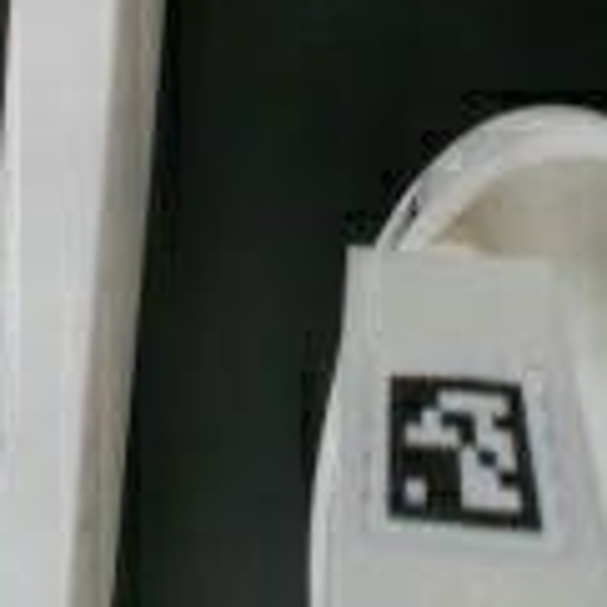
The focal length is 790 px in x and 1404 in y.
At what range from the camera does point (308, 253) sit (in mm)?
182

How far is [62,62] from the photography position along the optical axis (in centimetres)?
15.2

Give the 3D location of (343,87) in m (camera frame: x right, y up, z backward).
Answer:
(0.009, 0.027, -0.177)

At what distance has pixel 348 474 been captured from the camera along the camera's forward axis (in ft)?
0.35

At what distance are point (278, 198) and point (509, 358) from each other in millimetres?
75

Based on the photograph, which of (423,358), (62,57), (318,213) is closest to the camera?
(423,358)

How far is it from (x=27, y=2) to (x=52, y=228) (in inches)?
0.95

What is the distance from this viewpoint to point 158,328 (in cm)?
18.7

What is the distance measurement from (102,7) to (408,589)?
0.09 metres

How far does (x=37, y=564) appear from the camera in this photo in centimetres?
16.3

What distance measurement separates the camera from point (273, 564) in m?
0.19

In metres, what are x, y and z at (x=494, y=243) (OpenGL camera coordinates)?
(0.039, 0.007, -0.161)

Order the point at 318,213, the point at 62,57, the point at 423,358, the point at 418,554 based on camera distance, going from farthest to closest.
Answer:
1. the point at 318,213
2. the point at 62,57
3. the point at 423,358
4. the point at 418,554

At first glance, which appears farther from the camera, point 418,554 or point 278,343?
point 278,343

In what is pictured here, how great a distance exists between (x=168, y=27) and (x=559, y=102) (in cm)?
8.8

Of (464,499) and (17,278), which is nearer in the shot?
(464,499)

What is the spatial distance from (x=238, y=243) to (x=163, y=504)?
0.04 metres

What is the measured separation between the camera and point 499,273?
0.13 m

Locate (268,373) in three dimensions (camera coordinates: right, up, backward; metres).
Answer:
(-0.008, -0.009, -0.186)

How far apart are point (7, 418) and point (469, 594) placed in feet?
0.34

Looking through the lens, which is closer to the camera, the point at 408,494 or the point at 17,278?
the point at 408,494

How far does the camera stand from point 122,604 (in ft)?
0.64

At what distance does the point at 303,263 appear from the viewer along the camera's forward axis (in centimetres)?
18.2
